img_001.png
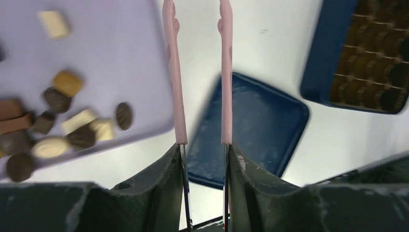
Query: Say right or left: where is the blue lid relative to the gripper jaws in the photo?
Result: right
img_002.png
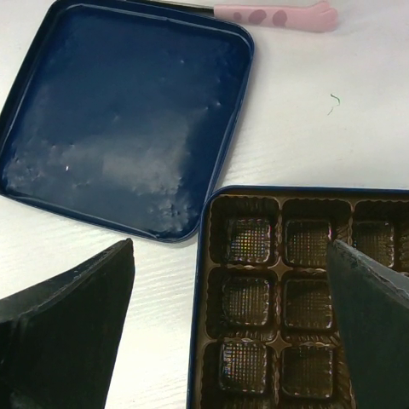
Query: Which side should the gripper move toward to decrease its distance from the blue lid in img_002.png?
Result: left
